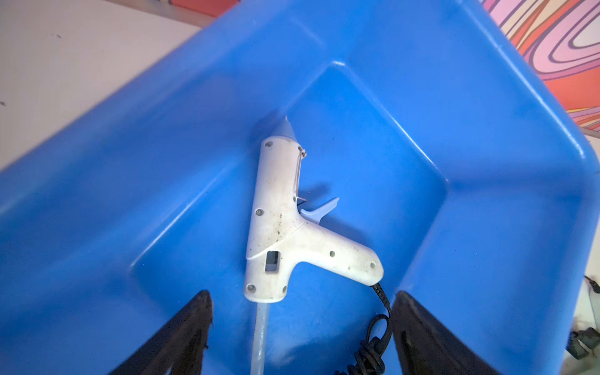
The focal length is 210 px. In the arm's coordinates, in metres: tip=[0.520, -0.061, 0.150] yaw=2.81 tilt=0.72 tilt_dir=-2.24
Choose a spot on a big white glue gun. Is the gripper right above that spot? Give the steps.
Big white glue gun: at (288, 238)
Going straight down, the gripper lands at: (271, 268)
Error right in the image ~ 0.014 m
Error up in the image ~ 0.024 m
Image right, in the arm's axes = (cos(yaw), sin(yaw)) = (cos(2.81), sin(2.81)) = (-0.946, 0.326)
Image up, in the arm's axes = (-sin(yaw), cos(yaw)) = (-0.326, -0.946)
Move = error right * image right + error up * image up = 0.014 * (-0.946, 0.326) + 0.024 * (-0.326, -0.946) = (-0.021, -0.018) m
Target = tip + move = (0.520, -0.061) + (-0.021, -0.018) = (0.499, -0.079) m
Distance to move = sqrt((-0.021)**2 + (-0.018)**2) = 0.028 m
Lined up (within 0.02 m)? 0.028 >= 0.02, so no
